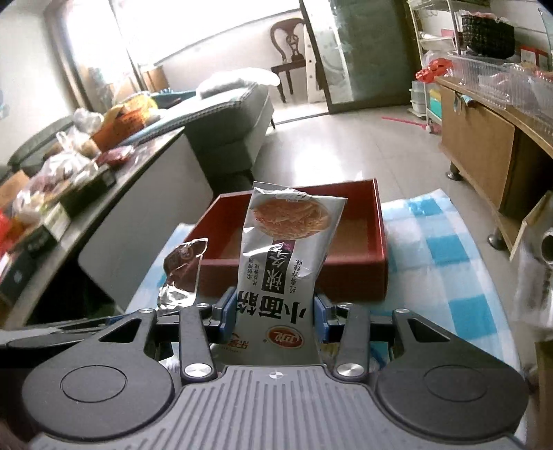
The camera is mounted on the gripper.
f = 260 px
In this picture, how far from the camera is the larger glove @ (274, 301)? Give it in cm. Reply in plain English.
I don't see any larger glove in this image.
How far does the blue-and-white checked tablecloth @ (446, 249) lie from the point of view of this shot? Give it in cm. Reply in plain English.
The estimated depth of the blue-and-white checked tablecloth @ (446, 249) from the camera is 30.8 centimeters.
